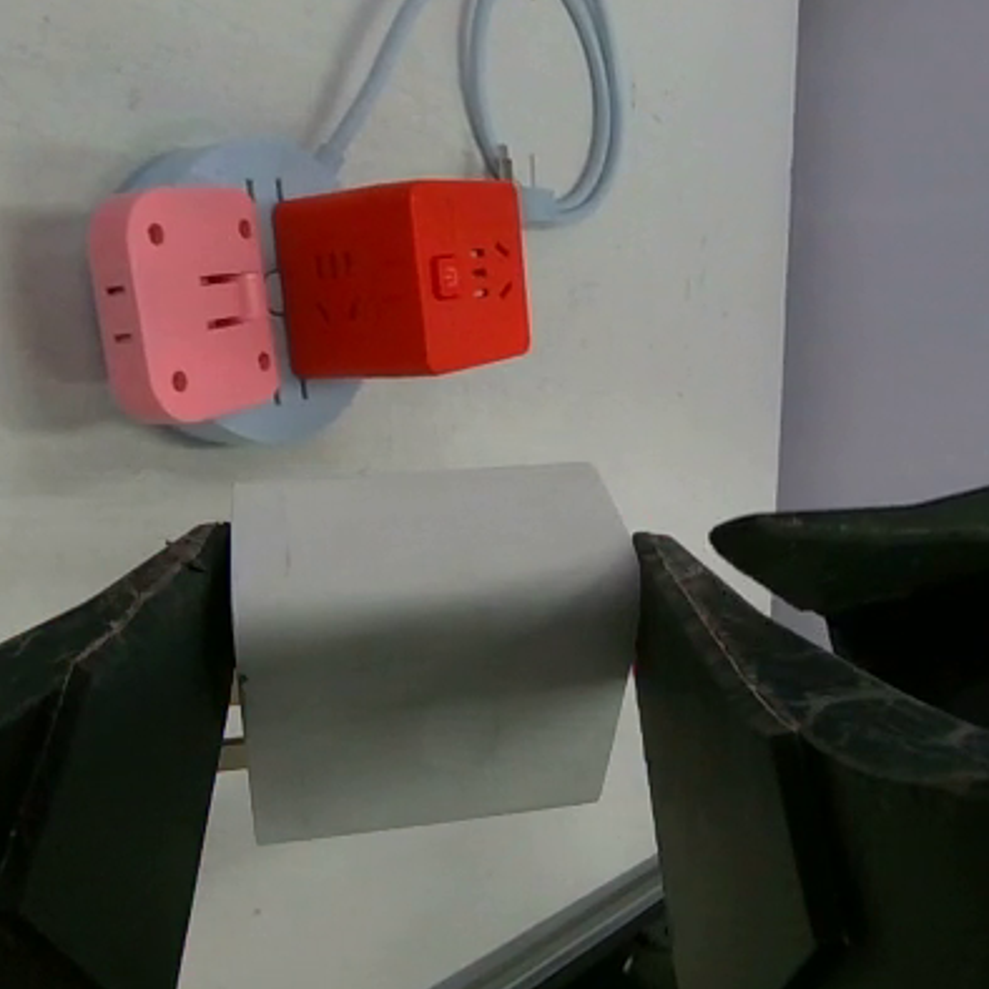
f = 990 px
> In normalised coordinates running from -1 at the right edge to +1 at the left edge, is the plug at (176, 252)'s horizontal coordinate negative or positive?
Positive.
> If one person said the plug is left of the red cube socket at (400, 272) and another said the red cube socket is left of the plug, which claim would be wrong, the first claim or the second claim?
The second claim.
